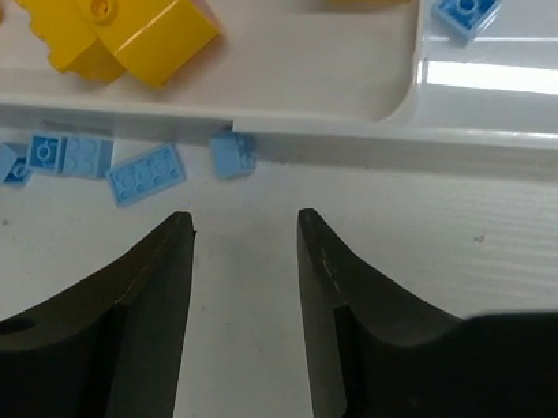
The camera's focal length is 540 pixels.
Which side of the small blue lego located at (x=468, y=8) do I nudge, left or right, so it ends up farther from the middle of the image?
left

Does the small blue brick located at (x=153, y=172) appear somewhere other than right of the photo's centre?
yes

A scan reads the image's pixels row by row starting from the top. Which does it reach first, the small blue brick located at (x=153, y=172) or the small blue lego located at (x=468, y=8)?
the small blue lego

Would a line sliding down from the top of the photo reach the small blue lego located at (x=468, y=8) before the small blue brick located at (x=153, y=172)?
yes

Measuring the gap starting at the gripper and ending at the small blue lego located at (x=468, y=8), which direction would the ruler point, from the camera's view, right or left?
right

